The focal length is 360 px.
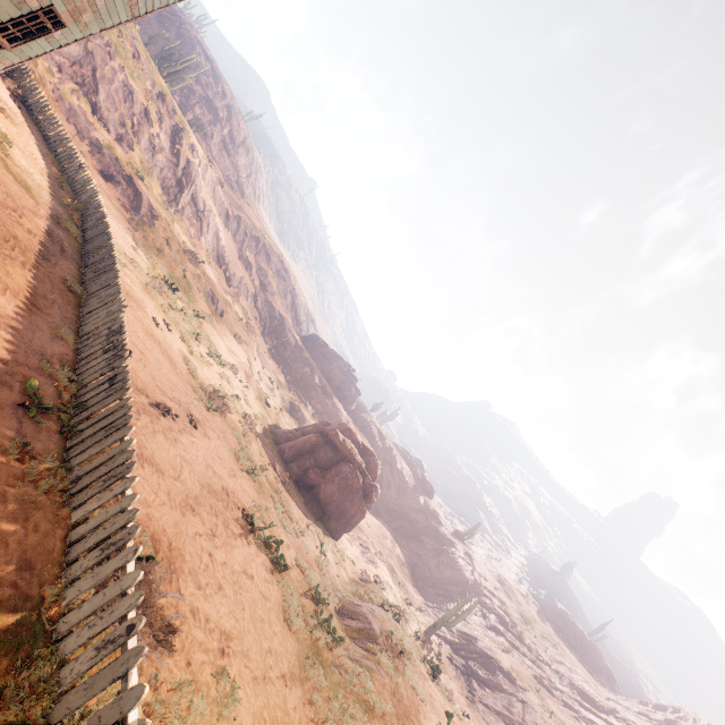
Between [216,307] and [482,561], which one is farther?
[482,561]

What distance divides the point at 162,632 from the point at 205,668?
138 centimetres

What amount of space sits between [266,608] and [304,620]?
2045 mm

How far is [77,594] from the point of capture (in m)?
3.60

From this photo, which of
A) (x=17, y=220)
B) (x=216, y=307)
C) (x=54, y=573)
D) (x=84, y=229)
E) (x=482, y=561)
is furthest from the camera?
(x=482, y=561)

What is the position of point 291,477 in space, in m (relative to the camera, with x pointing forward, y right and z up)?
(21.77, -4.25, -6.90)

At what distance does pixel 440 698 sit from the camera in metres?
12.4

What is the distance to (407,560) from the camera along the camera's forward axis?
43.7 meters

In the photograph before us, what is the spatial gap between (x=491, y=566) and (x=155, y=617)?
69636mm

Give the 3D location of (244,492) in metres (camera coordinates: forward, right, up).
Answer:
(10.90, -3.56, -3.90)

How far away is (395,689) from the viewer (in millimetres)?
9555

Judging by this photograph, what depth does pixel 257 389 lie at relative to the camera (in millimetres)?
29141

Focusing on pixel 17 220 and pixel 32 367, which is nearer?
pixel 32 367

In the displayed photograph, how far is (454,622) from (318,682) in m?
25.8

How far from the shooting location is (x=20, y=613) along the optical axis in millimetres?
3242

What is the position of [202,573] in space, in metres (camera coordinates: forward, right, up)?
(6.27, -2.77, -3.65)

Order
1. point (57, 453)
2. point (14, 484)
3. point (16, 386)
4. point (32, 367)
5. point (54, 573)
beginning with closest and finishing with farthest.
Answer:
point (54, 573), point (14, 484), point (57, 453), point (16, 386), point (32, 367)

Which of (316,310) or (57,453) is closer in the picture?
(57,453)

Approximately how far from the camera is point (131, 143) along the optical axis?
2611 cm

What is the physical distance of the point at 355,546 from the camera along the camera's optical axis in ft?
96.6

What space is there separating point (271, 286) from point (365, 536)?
35.2 metres

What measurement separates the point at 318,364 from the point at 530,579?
58.4m

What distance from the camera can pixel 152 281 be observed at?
16609 mm
